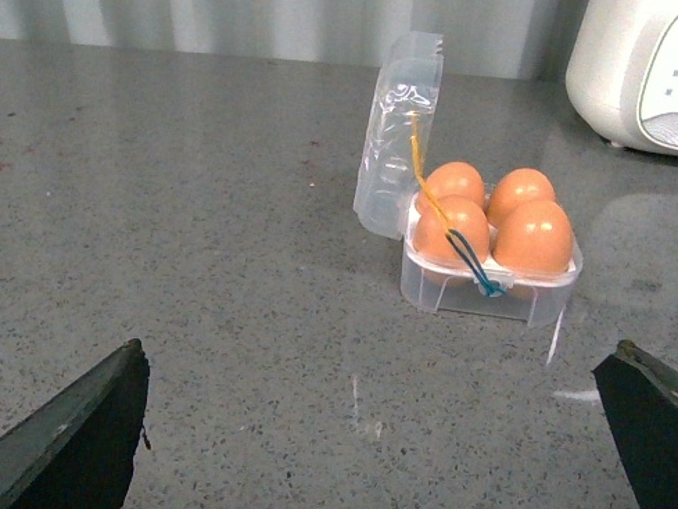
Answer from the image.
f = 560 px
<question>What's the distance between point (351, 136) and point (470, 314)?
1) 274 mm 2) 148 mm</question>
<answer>1</answer>
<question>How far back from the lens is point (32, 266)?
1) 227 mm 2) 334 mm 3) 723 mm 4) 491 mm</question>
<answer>2</answer>
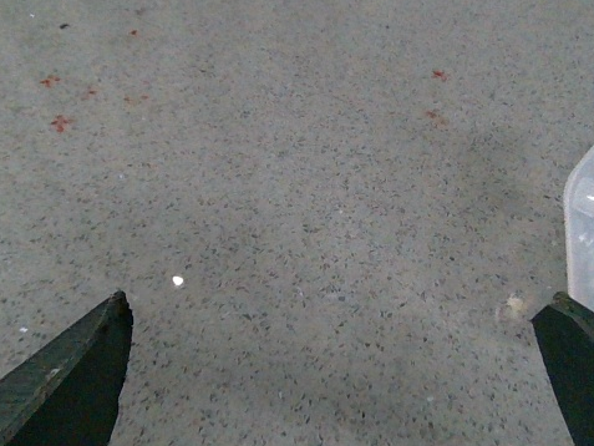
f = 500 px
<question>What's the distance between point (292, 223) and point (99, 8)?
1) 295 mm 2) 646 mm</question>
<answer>1</answer>
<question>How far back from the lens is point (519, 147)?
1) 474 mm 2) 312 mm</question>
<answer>2</answer>
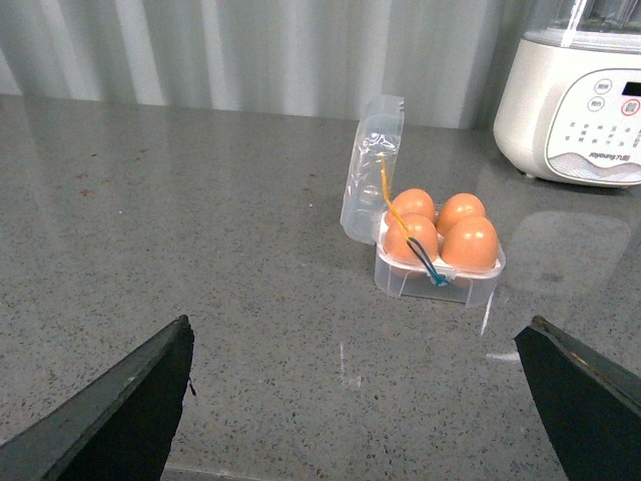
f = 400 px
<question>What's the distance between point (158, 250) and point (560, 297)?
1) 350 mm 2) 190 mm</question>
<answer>1</answer>
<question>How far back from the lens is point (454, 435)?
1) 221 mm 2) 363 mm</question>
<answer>1</answer>
